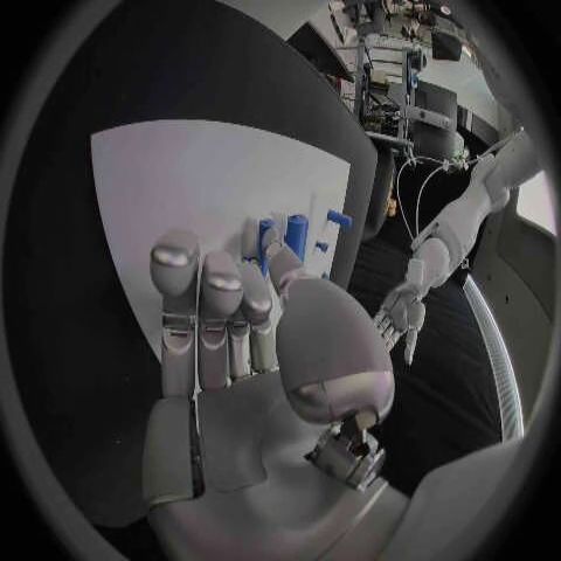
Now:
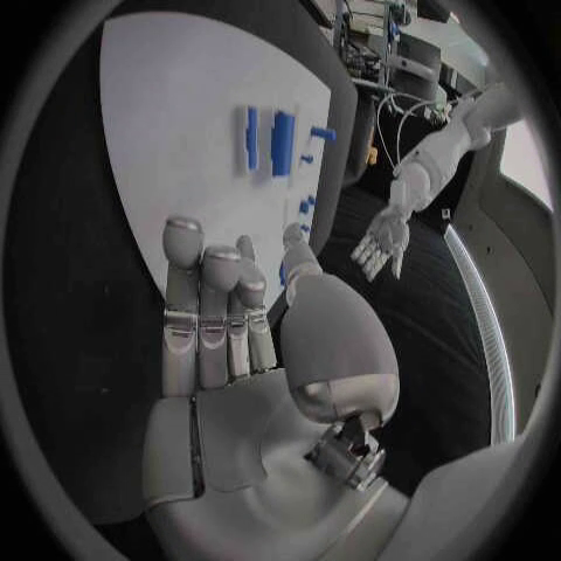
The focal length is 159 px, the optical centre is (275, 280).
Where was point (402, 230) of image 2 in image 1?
[418, 309]
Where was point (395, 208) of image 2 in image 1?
[412, 285]
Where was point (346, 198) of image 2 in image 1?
[365, 249]
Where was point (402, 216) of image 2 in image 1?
[419, 294]
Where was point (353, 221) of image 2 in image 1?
[370, 275]
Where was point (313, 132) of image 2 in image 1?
[330, 217]
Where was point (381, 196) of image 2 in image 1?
[400, 249]
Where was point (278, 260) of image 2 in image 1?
hidden
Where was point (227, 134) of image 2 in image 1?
[236, 244]
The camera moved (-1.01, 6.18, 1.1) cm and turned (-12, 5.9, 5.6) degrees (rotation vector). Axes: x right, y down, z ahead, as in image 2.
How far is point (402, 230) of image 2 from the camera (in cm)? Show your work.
Same point in image 1: (418, 309)
Lens distortion: too large to triangulate
Depth by eye ~ 29.8 cm
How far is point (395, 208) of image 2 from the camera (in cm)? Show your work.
Same point in image 1: (412, 285)
Lens distortion: too large to triangulate
Depth by eye ~ 31.0 cm
